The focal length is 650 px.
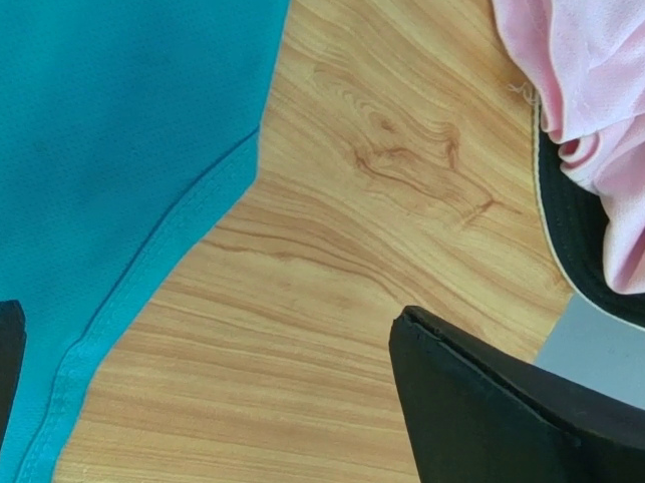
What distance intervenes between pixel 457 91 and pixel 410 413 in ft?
0.482

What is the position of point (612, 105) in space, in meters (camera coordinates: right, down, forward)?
(0.104, -0.050, 0.258)

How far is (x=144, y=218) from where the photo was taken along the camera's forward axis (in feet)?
0.616

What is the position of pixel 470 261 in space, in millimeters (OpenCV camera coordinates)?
(62, 8, 296)

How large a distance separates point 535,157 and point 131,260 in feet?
0.601

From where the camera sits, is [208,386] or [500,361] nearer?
[500,361]

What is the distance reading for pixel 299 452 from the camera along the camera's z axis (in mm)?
273

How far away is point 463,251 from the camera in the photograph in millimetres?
289

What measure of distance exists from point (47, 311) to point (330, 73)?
0.378ft

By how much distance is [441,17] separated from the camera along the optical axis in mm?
232

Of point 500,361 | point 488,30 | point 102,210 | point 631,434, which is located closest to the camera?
point 631,434

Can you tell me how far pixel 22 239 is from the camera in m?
0.166

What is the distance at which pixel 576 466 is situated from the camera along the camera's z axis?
0.265ft

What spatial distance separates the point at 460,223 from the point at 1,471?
198 millimetres

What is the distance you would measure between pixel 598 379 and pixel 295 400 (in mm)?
213

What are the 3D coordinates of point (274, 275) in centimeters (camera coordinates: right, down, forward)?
(-1.8, 1.2, 22.8)

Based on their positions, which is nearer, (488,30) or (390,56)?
(390,56)

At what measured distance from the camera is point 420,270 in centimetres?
27.7

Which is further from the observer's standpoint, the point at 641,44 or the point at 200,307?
the point at 641,44

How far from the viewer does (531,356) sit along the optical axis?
361 mm

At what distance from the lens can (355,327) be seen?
265mm

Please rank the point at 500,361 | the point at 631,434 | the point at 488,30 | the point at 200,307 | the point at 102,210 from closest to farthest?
the point at 631,434, the point at 500,361, the point at 102,210, the point at 200,307, the point at 488,30

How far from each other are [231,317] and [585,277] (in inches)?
7.82
